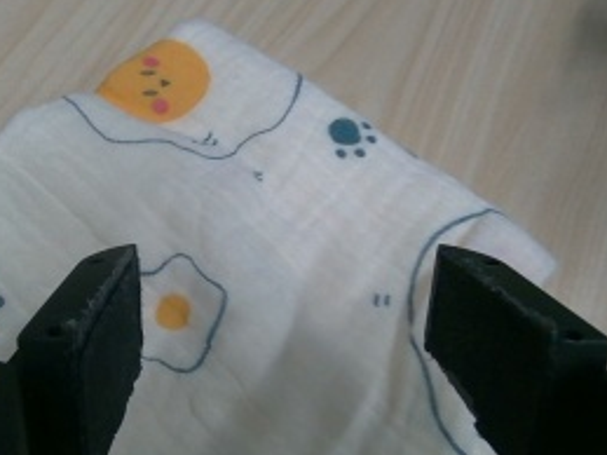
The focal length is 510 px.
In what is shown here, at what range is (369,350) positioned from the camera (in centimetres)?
14.0

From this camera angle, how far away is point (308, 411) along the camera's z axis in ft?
0.440

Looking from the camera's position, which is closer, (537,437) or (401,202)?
(537,437)

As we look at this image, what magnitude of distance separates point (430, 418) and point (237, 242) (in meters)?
0.069

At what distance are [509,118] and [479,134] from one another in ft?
0.052

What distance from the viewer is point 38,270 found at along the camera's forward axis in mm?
134

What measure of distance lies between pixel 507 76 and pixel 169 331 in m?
0.158

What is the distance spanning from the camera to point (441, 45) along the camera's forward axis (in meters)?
0.206

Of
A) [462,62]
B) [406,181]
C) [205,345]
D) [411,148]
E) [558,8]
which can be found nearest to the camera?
[205,345]

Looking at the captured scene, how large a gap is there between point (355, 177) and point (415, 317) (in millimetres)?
45

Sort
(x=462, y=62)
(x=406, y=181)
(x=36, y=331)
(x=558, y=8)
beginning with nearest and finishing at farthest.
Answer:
(x=36, y=331) → (x=406, y=181) → (x=462, y=62) → (x=558, y=8)

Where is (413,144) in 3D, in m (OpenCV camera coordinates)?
(0.037, -0.028, 0.182)

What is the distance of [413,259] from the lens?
0.148 m

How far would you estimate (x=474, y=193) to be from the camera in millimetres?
161

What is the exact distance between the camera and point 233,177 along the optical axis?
152 millimetres

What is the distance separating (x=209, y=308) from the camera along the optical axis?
0.455 ft

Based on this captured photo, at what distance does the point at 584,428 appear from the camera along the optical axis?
7.4 cm

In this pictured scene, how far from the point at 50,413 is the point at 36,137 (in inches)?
4.47

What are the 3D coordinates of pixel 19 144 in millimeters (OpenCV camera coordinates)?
(-88, -26, 149)

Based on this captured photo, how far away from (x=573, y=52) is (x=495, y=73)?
0.039m

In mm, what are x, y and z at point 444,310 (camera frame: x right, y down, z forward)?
(26, 16, 98)

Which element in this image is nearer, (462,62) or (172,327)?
(172,327)

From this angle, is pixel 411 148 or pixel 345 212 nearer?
pixel 345 212
